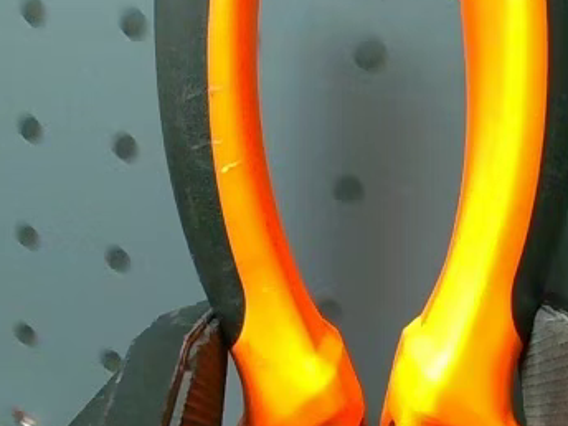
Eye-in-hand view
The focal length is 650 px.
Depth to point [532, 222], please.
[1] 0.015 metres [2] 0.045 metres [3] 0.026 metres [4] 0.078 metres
[4]
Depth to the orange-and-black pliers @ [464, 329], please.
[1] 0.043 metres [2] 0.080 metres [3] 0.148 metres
[2]
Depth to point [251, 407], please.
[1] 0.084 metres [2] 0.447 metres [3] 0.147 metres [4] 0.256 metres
[1]
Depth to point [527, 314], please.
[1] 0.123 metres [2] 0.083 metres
[2]
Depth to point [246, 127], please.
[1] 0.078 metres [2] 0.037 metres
[1]
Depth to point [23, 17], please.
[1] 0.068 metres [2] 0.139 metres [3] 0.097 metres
[2]
